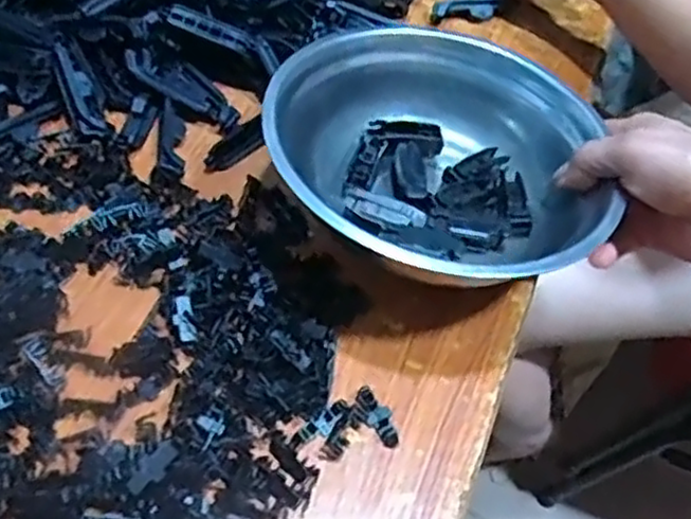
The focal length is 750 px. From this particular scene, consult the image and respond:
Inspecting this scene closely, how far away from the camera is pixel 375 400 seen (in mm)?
400

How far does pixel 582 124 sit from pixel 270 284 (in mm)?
217

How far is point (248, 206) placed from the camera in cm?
48.0

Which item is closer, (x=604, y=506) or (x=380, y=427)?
(x=380, y=427)

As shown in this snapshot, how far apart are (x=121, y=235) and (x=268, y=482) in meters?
0.18

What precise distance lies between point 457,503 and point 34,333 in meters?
0.24

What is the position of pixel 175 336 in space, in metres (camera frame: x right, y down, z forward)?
(-0.095, 0.043, 0.416)

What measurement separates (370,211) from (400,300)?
2.18 inches

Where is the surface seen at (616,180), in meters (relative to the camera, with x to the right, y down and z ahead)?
(0.150, -0.044, 0.415)

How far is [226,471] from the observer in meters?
0.37

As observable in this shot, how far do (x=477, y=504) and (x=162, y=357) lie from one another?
2.214 feet

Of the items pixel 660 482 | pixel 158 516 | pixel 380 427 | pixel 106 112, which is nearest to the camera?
pixel 158 516

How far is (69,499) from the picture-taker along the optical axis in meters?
0.35

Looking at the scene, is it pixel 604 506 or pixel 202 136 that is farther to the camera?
pixel 604 506

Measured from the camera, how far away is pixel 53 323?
41.7cm

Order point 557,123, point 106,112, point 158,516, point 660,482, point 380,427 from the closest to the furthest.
point 158,516 → point 380,427 → point 557,123 → point 106,112 → point 660,482

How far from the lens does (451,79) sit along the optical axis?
492 mm

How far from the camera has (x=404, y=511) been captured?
0.37 metres

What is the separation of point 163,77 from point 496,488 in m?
0.71

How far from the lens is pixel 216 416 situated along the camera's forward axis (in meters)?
0.38

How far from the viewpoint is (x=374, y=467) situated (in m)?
0.38

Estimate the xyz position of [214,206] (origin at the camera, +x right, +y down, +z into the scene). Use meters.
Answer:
(-0.083, -0.034, 0.469)

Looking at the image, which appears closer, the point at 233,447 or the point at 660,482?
the point at 233,447
